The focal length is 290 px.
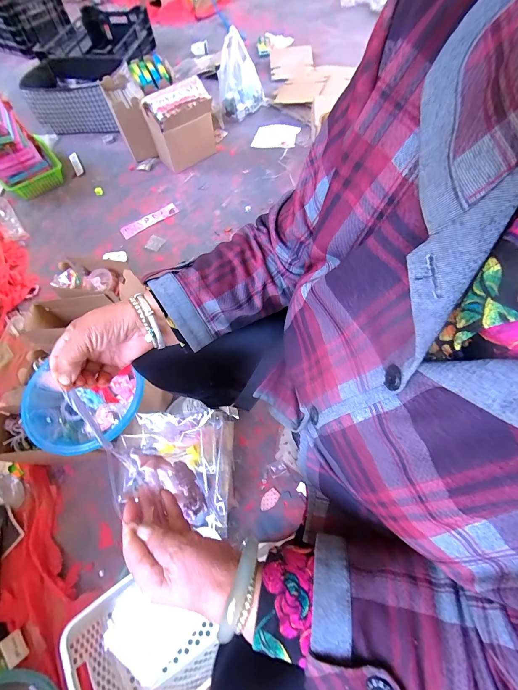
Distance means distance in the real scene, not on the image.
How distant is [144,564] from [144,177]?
4.826ft

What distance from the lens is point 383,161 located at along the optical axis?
0.640 ft

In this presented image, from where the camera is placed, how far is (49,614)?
0.603 meters

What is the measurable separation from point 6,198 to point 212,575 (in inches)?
68.09

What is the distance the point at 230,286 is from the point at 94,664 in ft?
2.257

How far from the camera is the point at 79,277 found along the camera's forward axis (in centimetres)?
84.2

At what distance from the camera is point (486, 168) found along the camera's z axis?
0.124 meters

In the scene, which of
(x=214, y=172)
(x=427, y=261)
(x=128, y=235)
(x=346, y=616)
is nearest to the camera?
(x=427, y=261)

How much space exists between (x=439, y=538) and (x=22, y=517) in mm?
906

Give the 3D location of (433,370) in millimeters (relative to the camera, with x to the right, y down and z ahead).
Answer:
(98, 14, 163)

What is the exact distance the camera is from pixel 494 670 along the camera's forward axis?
203 millimetres

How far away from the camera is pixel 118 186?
128.8 cm

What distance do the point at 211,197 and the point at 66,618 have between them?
4.383 feet

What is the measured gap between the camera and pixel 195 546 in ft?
0.812

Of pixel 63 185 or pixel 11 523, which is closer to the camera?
pixel 11 523

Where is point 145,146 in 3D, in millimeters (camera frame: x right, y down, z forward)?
(-517, -905, 1327)

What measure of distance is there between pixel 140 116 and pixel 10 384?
1150 mm

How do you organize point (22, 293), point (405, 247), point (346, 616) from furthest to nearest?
1. point (22, 293)
2. point (346, 616)
3. point (405, 247)

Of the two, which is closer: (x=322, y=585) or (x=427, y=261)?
(x=427, y=261)

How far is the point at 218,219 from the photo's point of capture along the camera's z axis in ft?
3.836

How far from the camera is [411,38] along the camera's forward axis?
15.6cm

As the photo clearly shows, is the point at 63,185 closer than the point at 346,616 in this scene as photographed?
No

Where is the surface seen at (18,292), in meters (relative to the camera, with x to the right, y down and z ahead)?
(-0.832, -0.183, 1.011)
